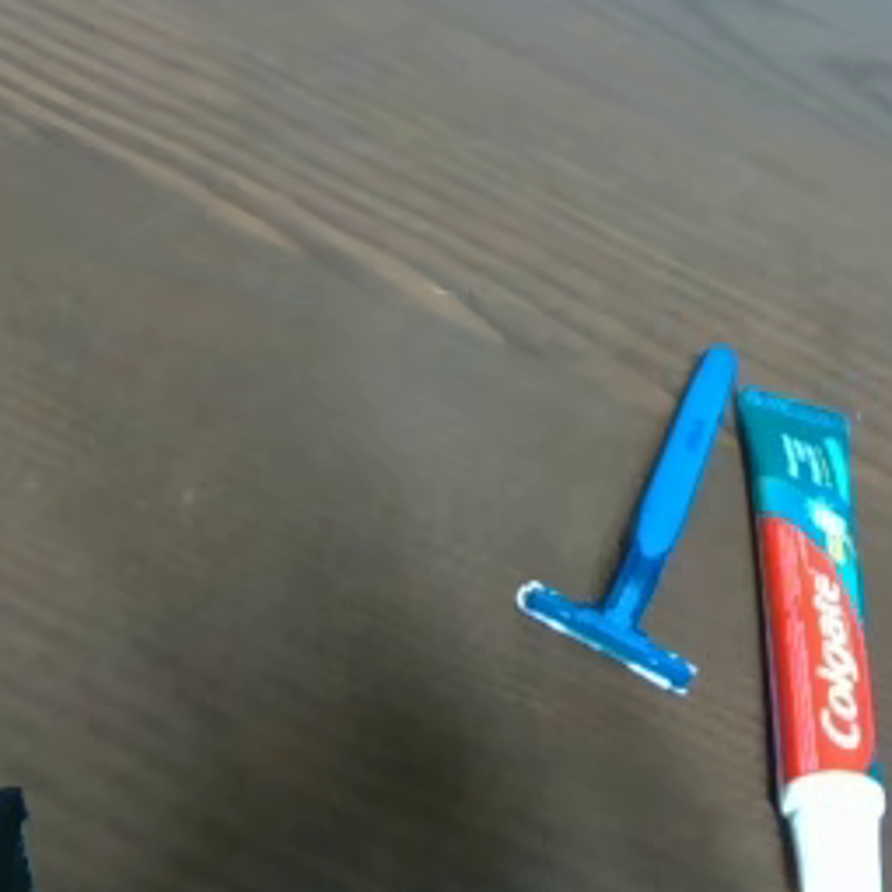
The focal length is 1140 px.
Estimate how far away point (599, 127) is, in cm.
40.0
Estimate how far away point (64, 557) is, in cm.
23.4
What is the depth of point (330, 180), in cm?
33.5
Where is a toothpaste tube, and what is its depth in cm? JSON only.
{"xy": [795, 435], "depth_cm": 31.6}
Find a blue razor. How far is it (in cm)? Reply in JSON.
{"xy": [599, 627], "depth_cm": 26.1}
